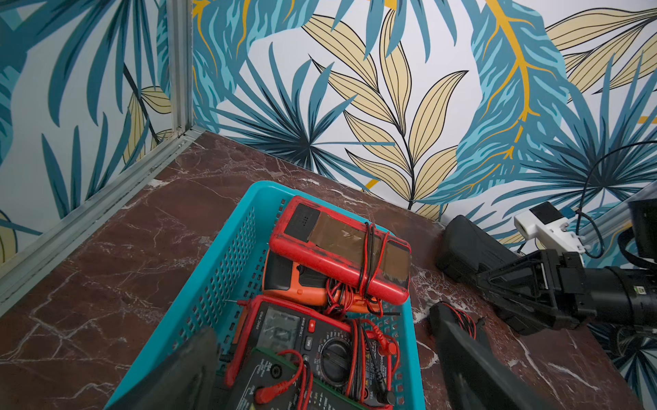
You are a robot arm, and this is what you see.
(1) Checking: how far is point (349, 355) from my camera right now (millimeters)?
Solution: 241 millimeters
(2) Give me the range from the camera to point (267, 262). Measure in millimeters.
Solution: 312 millimeters
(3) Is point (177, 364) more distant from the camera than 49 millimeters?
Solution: yes
